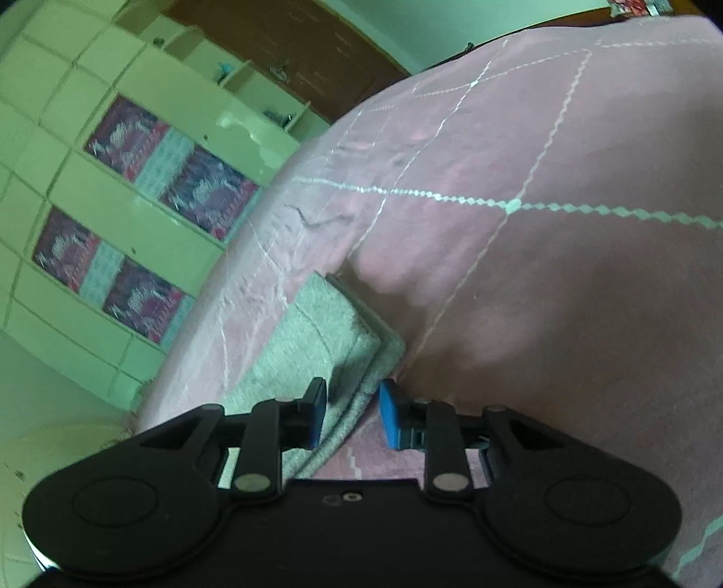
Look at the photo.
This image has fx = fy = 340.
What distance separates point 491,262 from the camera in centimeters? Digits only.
16.3
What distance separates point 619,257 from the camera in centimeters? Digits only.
10.3
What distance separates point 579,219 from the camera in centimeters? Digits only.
12.7
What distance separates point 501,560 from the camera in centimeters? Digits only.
3.6
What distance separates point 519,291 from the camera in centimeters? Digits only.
14.0
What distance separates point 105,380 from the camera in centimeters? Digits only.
174.4
